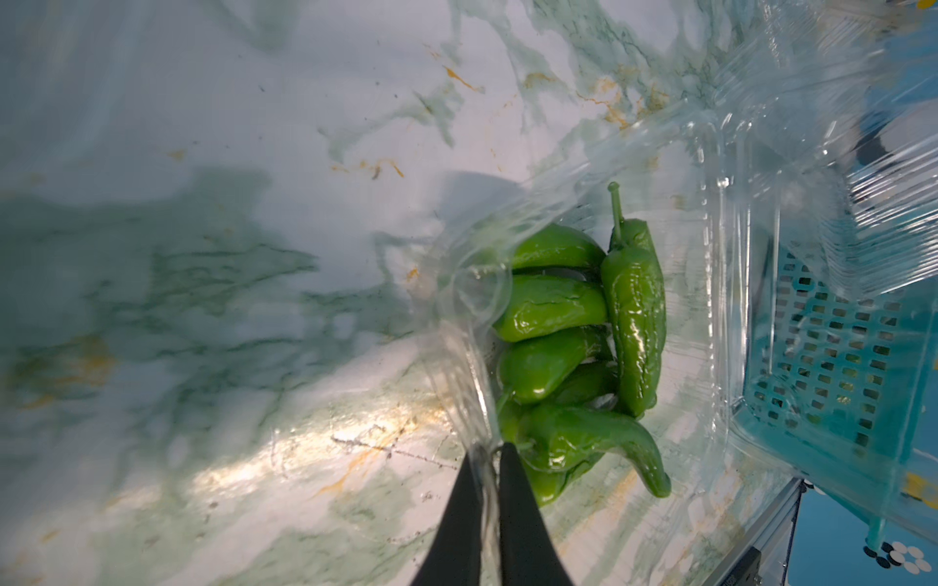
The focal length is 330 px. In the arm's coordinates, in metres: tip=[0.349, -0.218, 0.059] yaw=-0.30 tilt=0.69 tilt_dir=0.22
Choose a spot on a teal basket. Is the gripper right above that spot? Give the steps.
Teal basket: at (842, 357)
Going straight down, the gripper lands at: (417, 393)
Gap right in the image ≈ 0.335 m
Gap up in the image ≈ -0.041 m (as if seen from straight overhead; perspective puts the point's pixel above the landing spot)
Image right, in the arm's axes = (cos(yaw), sin(yaw)) = (cos(-0.30), sin(-0.30)) = (0.955, -0.296)
Image up, in the arm's axes = (-sin(yaw), cos(yaw)) = (0.296, 0.955)
Move = gap right × image right + gap up × image up = 0.335 × (0.955, -0.296) + (-0.041) × (0.296, 0.955) = (0.308, -0.138) m
Target = tip + move = (0.349, -0.218) + (0.308, -0.138) = (0.657, -0.356) m
Distance to move = √(0.308² + (-0.138)²) = 0.338 m
Lined up (within 0.02 m)? 0.338 ≥ 0.02, so no
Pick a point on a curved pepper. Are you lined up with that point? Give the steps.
Curved pepper: at (552, 303)
Going straight down, the gripper lands at: (417, 393)
Gap right in the image ≈ 0.044 m
Gap up in the image ≈ 0.034 m
Image right, in the arm's axes = (cos(yaw), sin(yaw)) = (cos(-0.30), sin(-0.30)) = (0.955, -0.296)
Image up, in the arm's axes = (-sin(yaw), cos(yaw)) = (0.296, 0.955)
Move = gap right × image right + gap up × image up = 0.044 × (0.955, -0.296) + 0.034 × (0.296, 0.955) = (0.052, 0.019) m
Target = tip + move = (0.349, -0.218) + (0.052, 0.019) = (0.401, -0.199) m
Distance to move = √(0.052² + 0.019²) = 0.055 m
Lined up (within 0.02 m)? 0.055 ≥ 0.02, so no
